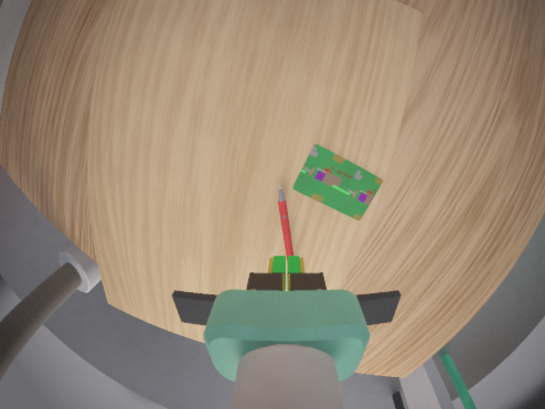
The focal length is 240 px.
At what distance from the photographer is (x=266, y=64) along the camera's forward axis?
0.676 feet

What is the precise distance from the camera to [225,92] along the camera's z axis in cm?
21.9

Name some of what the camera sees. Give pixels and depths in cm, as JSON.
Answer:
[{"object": "pen", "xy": [285, 223], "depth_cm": 25.2}, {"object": "card", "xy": [337, 182], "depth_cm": 24.0}]

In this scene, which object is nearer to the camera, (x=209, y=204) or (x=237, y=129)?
(x=237, y=129)

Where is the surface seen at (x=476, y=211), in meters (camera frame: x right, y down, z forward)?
(0.275, 0.013, 0.235)

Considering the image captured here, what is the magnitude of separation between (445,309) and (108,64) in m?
0.62

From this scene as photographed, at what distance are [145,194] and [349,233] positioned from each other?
0.830 feet

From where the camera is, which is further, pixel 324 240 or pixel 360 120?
pixel 324 240

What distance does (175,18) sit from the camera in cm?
19.2

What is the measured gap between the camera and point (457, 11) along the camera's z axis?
150 millimetres

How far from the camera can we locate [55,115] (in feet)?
0.80

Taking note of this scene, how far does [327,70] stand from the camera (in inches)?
7.96

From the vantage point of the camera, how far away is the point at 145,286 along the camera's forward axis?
32.4 cm

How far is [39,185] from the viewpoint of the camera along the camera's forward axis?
29.1cm

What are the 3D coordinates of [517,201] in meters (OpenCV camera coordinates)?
(0.378, 0.002, 0.220)

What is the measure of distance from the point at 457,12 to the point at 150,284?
57.3 cm

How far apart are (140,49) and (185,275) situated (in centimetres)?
29.8
